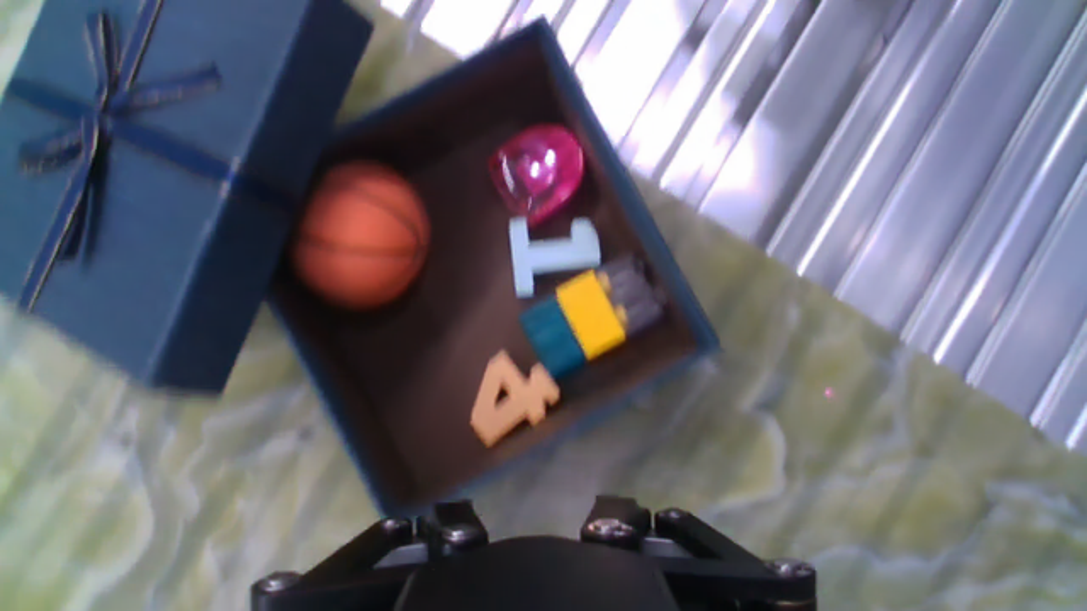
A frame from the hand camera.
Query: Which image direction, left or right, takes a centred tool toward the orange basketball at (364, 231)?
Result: left
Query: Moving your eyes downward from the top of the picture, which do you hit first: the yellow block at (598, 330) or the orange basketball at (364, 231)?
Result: the orange basketball
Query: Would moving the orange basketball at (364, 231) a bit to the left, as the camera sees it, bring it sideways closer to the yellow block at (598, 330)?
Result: no
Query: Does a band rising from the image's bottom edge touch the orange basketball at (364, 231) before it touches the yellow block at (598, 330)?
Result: no
